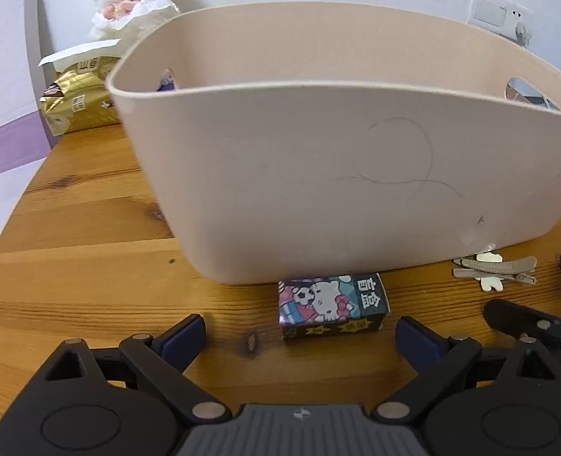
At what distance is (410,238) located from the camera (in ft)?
0.45

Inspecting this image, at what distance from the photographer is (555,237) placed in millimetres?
193

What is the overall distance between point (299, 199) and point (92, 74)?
1.160 feet

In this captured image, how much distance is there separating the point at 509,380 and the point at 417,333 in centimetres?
5.5

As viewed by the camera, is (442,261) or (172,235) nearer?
(442,261)

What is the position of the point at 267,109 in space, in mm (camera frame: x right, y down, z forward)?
(-4, -31, 79)

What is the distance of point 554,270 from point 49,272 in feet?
1.25

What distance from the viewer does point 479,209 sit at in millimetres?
122

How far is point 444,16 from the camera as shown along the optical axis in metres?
0.43

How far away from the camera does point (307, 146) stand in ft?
0.30

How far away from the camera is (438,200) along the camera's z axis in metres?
0.11

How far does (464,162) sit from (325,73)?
0.21 m

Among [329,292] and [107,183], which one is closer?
[329,292]

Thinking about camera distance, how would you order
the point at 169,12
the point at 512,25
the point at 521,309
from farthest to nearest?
the point at 512,25
the point at 169,12
the point at 521,309

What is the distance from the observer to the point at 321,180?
10.2 centimetres

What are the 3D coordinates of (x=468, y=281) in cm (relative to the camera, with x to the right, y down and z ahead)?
(11.7, 3.3, 17.1)

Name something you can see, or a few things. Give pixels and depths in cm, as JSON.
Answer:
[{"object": "beige bin", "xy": [343, 170], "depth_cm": 9.9}]

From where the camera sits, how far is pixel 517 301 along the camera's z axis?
15.7 centimetres
